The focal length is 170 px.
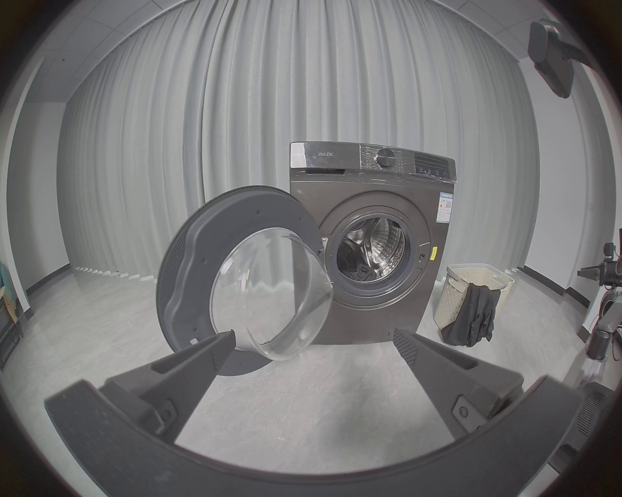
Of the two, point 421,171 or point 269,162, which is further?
point 269,162

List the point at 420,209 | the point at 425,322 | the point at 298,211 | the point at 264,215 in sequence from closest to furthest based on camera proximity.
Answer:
the point at 264,215, the point at 298,211, the point at 420,209, the point at 425,322

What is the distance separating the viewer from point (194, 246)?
220 mm

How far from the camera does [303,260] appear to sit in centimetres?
43.0

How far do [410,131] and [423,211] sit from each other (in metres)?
0.794

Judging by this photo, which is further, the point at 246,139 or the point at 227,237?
the point at 246,139

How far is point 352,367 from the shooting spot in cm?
62.1

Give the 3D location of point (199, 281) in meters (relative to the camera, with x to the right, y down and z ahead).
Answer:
(-0.176, 0.053, 0.232)

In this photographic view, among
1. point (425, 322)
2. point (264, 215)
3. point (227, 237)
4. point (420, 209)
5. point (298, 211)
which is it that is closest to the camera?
point (227, 237)

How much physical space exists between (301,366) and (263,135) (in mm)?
1252

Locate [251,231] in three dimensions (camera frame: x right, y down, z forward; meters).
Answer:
(-0.110, -0.029, 0.300)

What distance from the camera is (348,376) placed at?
579 millimetres

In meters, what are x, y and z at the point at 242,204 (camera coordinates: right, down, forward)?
(-0.118, -0.075, 0.272)

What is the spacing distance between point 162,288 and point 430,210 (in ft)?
2.463

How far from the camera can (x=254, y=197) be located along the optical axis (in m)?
0.289

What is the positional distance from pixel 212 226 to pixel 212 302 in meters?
0.129

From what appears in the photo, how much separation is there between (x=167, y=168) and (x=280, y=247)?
4.023ft

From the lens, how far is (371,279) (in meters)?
0.771

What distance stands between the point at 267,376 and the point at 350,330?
40.9 centimetres

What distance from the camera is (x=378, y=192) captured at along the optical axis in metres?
0.509

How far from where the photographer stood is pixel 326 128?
2.840 ft

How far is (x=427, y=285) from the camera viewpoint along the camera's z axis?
61.2cm

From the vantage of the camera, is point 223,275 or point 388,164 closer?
point 223,275
